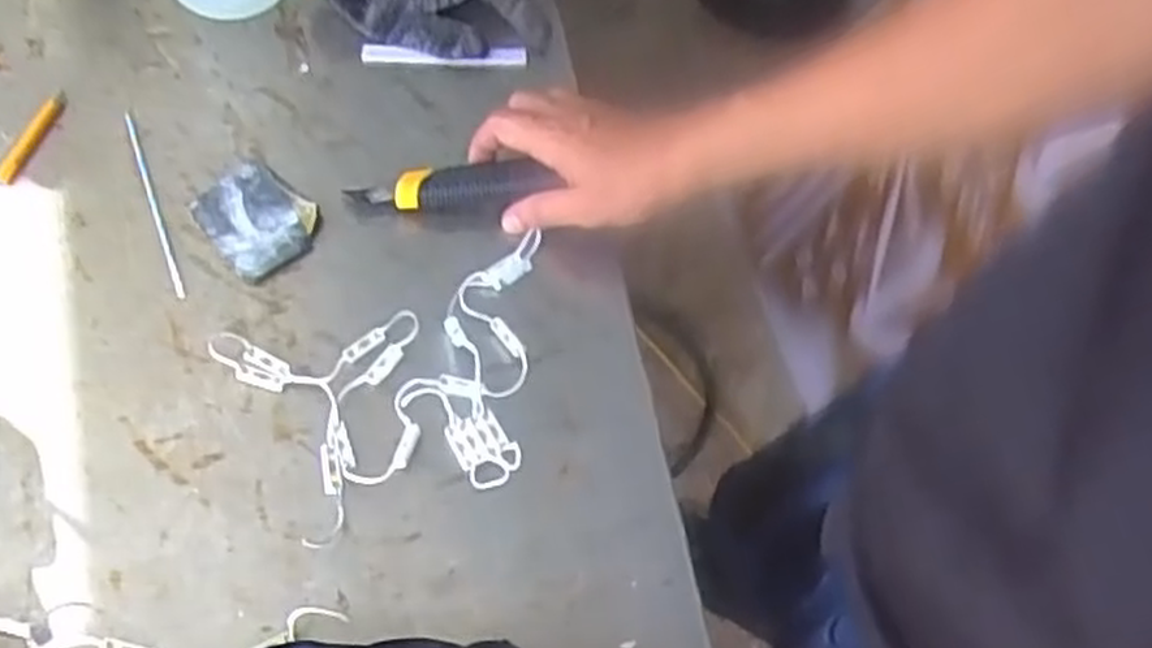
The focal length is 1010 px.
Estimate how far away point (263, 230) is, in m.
0.615
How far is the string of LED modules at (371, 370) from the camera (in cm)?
57.1
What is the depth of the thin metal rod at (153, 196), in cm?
62.1
